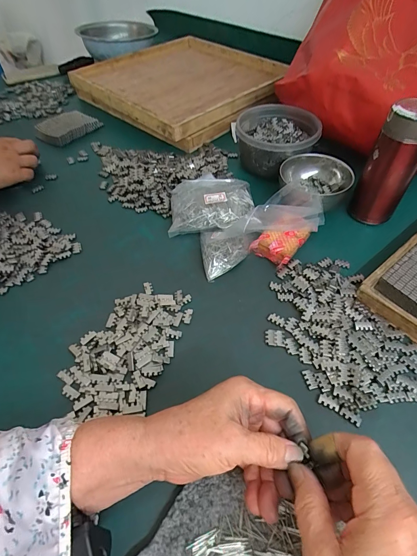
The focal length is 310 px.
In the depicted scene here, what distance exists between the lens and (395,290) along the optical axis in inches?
15.15

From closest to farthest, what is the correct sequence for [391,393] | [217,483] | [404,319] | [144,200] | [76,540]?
1. [76,540]
2. [217,483]
3. [391,393]
4. [404,319]
5. [144,200]

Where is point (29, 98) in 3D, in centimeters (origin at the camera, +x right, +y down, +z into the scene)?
(-48.4, -48.5, 84.6)

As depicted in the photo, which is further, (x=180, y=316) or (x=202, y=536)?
(x=180, y=316)

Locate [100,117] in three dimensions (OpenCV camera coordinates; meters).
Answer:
(-0.261, -0.390, 0.760)

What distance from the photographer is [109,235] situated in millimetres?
502

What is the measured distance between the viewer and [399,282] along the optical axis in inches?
15.16

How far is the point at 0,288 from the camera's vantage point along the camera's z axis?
1.373 feet

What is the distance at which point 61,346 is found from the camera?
1.179 feet

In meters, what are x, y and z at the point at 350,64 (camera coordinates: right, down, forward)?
(0.225, -0.339, 0.497)

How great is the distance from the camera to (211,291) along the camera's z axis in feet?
1.358

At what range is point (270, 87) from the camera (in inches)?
27.48

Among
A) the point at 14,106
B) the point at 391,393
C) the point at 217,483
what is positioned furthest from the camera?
the point at 14,106

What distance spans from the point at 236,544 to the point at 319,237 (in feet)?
1.259

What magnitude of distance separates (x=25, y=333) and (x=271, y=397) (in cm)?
30.0

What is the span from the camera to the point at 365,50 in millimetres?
497

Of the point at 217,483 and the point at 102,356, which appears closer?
the point at 217,483

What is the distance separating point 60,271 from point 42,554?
0.326 m

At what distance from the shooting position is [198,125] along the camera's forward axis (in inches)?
24.42

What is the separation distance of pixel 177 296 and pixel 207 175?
0.236m

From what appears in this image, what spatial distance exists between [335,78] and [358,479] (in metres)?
0.545

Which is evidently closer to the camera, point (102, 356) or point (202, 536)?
point (202, 536)

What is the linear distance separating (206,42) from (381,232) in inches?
30.15
